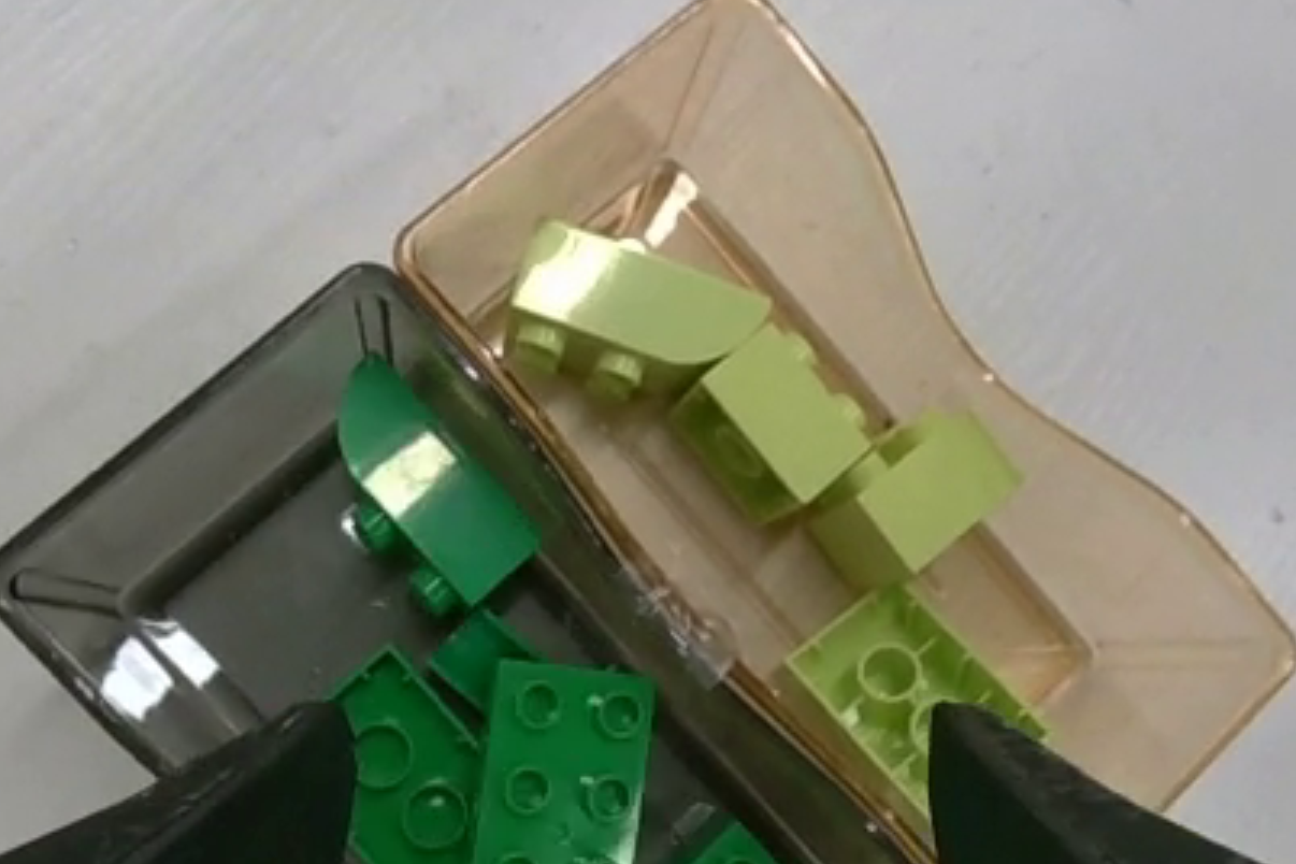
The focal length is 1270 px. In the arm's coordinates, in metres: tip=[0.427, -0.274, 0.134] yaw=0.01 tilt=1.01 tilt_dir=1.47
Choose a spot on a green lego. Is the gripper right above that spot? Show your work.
Green lego: pixel (565, 752)
Spot straight below the gripper: (566, 731)
Error right in the image ≈ 0.000 m
Error up in the image ≈ -0.004 m
Image right, in the arm's axes = (cos(yaw), sin(yaw)) = (cos(0.01), sin(0.01)) = (1.000, 0.010)
Image up, in the arm's axes = (-sin(yaw), cos(yaw)) = (-0.010, 1.000)
Move = error right · image right + error up · image up = 0.000 · (1.000, 0.010) + (-0.004) · (-0.010, 1.000) = (0.000, -0.004) m
Goal = tip + move = (0.427, -0.274) + (0.000, -0.004) = (0.427, -0.278) m
Length of the move = √(0.000² + (-0.004)²) = 0.004 m
Lined up (within 0.02 m)? 0.004 < 0.02, so yes
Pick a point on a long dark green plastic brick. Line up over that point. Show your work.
Long dark green plastic brick: pixel (417, 752)
Spot straight below the gripper: (566, 731)
Error right in the image ≈ -0.028 m
Error up in the image ≈ -0.004 m
Image right, in the arm's axes = (cos(yaw), sin(yaw)) = (cos(0.01), sin(0.01)) = (1.000, 0.010)
Image up, in the arm's axes = (-sin(yaw), cos(yaw)) = (-0.010, 1.000)
Move = error right · image right + error up · image up = -0.028 · (1.000, 0.010) + (-0.004) · (-0.010, 1.000) = (-0.028, -0.004) m
Goal = tip + move = (0.427, -0.274) + (-0.028, -0.004) = (0.399, -0.278) m
Length of the move = √((-0.028)² + (-0.004)²) = 0.028 m
Lined up to begin with (within 0.02 m)? 0.028 ≥ 0.02, so no
